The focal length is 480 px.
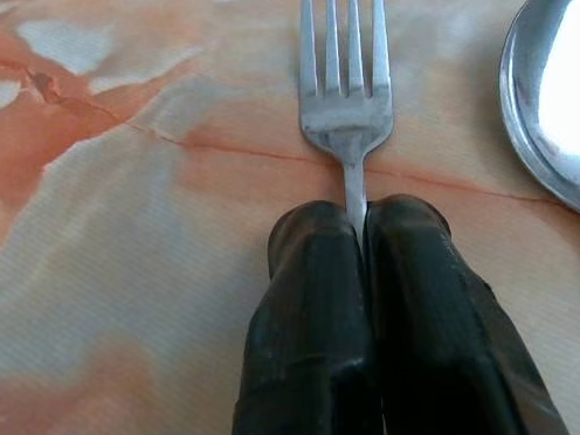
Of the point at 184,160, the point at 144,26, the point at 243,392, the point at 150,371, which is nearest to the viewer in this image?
the point at 243,392

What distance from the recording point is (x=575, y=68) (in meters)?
0.104

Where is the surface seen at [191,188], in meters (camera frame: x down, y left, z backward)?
(-0.007, 0.025, -0.116)

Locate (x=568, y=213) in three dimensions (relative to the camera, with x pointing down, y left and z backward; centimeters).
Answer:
(-0.1, -6.4, -10.7)

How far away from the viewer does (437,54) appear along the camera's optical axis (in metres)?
0.131

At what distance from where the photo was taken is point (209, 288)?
0.340 ft

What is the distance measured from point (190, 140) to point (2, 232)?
5.1 centimetres

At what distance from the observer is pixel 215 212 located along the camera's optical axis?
0.112 m

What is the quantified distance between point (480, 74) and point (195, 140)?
8.0 cm

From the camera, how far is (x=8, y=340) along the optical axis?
0.329ft

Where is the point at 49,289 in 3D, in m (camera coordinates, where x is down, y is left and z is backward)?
(0.016, 0.055, -0.105)

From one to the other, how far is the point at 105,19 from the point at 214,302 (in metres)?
0.104

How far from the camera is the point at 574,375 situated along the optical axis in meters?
0.091

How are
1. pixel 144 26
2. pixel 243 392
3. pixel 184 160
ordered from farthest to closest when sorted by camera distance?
pixel 144 26, pixel 184 160, pixel 243 392

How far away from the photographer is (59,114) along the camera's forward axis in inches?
5.12

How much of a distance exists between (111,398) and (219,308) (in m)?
0.027

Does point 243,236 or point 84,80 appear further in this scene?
point 84,80

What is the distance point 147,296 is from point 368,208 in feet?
0.177

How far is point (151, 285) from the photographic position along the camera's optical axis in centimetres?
10.5

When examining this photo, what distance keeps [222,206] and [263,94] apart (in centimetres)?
3.6

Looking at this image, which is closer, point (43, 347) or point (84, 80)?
point (43, 347)

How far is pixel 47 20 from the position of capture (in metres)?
0.149
